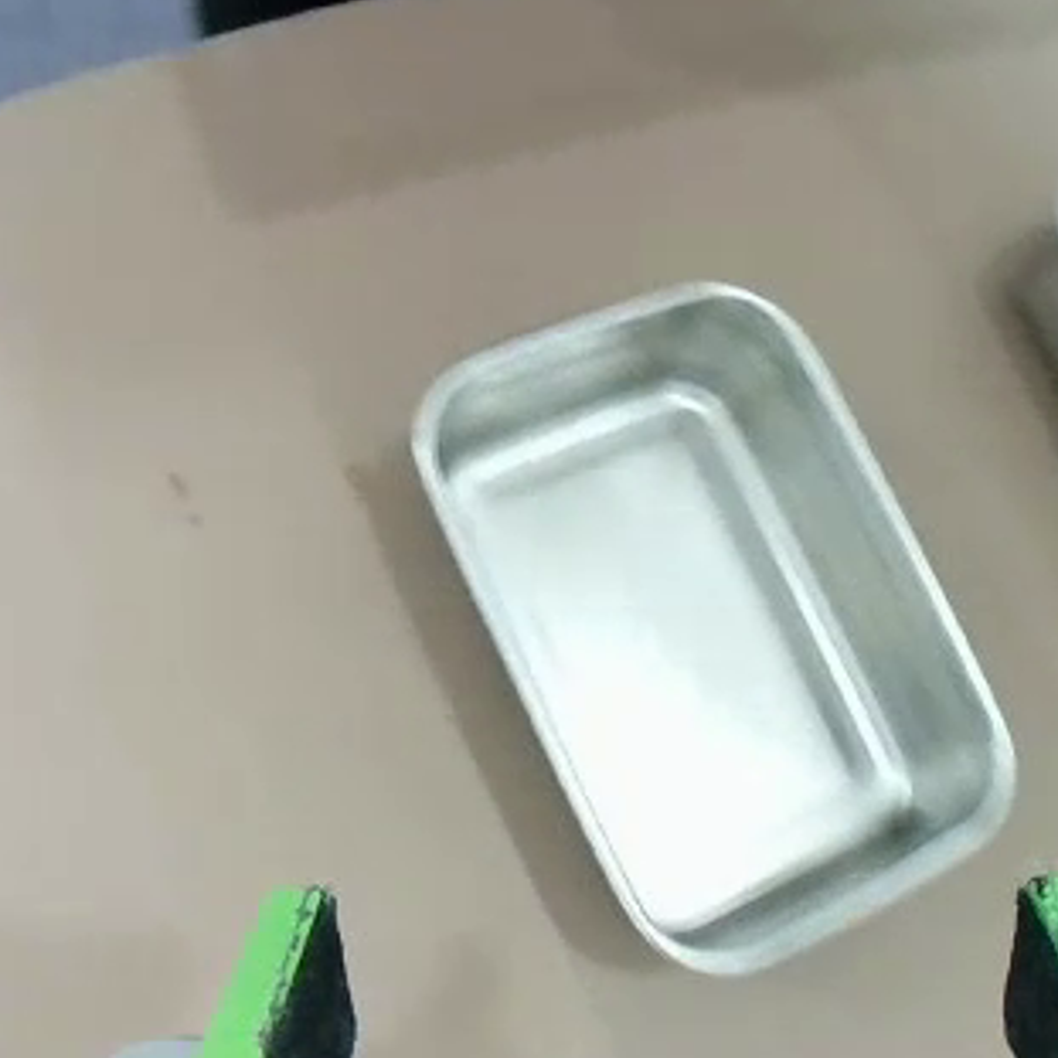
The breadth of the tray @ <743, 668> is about 11.3 cm.
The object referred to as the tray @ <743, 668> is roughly 16.7 cm long.
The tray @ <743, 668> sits 31.9 cm from the camera.
